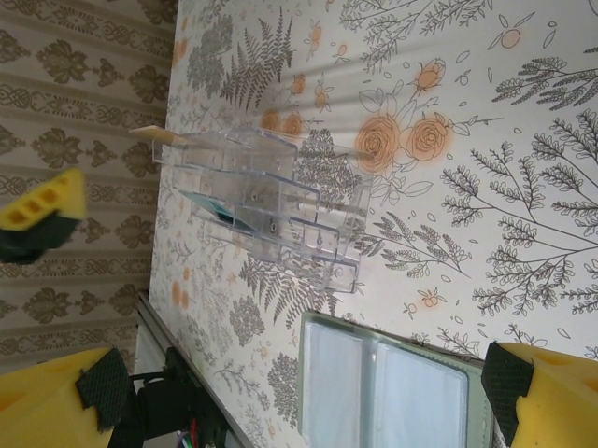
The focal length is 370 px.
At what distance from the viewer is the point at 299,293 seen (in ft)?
1.050

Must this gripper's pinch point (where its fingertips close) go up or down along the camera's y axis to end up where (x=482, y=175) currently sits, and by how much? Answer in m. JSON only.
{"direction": "up", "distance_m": 0.062}

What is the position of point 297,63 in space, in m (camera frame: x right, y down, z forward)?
(-0.004, -0.147, 0.333)

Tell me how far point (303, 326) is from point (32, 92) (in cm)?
59.2

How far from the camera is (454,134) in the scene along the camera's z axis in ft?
0.686

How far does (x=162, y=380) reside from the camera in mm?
506

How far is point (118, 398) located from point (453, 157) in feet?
0.644

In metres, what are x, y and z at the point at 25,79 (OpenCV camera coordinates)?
(-0.437, -0.228, 0.571)

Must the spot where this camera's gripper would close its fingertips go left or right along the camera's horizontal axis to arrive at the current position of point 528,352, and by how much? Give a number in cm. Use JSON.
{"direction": "right", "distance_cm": 5.1}

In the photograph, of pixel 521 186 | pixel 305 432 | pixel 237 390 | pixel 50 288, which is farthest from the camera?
pixel 50 288

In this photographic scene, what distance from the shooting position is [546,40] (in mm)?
173

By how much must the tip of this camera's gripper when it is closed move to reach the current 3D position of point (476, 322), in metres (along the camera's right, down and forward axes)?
(0.093, 0.018, 0.101)

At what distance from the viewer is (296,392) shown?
0.318 meters

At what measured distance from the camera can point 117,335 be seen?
731 mm

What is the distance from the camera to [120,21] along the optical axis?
62.9 cm

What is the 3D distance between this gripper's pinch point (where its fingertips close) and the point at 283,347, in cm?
25.5

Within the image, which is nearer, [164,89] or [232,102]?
[232,102]

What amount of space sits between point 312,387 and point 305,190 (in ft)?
0.530

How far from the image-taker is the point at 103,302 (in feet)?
2.306

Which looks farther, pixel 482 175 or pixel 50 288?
pixel 50 288

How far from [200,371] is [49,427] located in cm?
45.6

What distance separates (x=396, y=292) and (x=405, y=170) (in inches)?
3.13

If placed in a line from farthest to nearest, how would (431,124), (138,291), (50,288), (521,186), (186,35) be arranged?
1. (138,291)
2. (50,288)
3. (186,35)
4. (431,124)
5. (521,186)

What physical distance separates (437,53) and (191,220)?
1.330ft

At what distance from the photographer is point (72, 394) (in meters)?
0.073

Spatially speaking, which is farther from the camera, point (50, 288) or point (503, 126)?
point (50, 288)

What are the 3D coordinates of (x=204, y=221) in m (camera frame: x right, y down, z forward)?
(-0.131, -0.003, 0.490)
